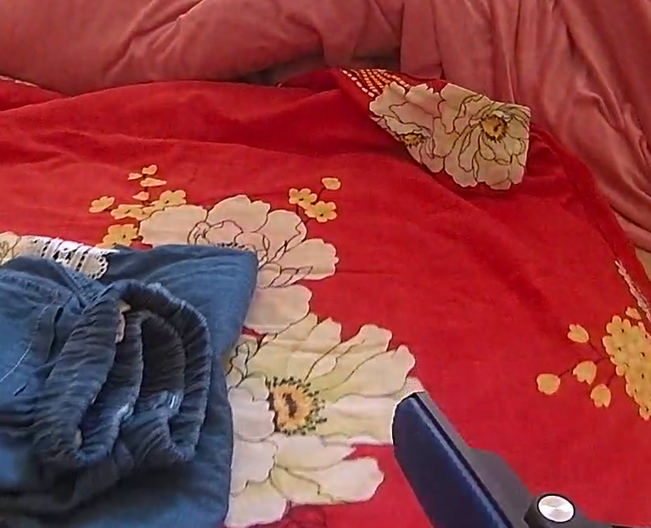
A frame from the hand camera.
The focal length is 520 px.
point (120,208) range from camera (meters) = 0.425
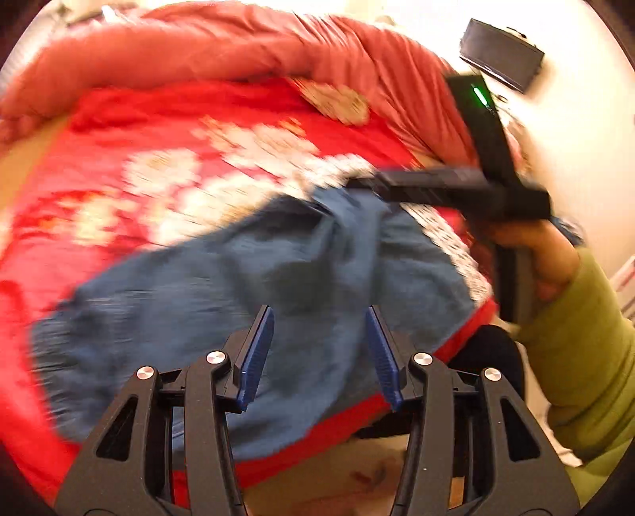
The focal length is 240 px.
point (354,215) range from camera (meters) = 0.290
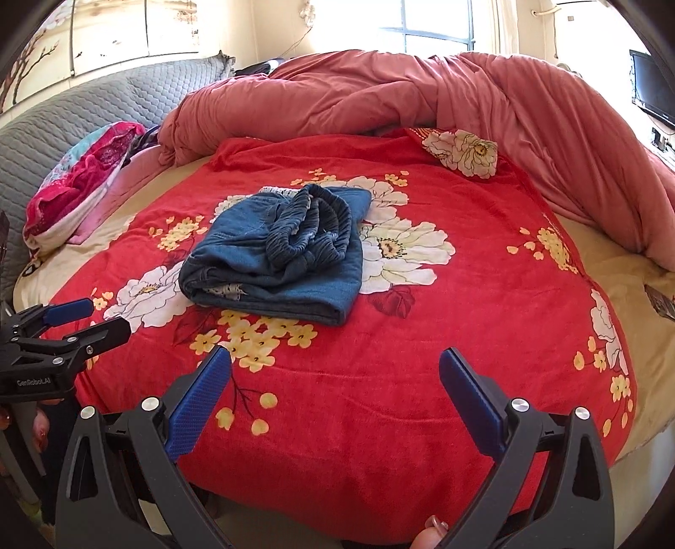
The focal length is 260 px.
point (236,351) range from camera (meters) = 0.198
